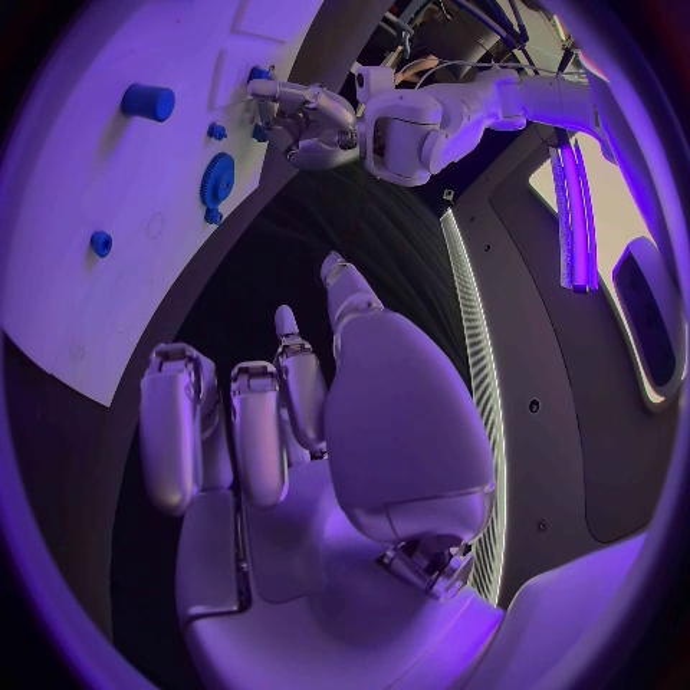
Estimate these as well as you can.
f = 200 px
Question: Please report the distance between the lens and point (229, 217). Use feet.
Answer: 1.0 feet

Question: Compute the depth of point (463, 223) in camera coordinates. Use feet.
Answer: 7.2 feet

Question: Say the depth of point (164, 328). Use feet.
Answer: 0.7 feet

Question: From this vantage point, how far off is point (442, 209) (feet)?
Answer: 8.9 feet

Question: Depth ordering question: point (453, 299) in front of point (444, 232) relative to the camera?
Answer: yes

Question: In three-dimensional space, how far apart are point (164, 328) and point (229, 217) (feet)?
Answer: 0.6 feet

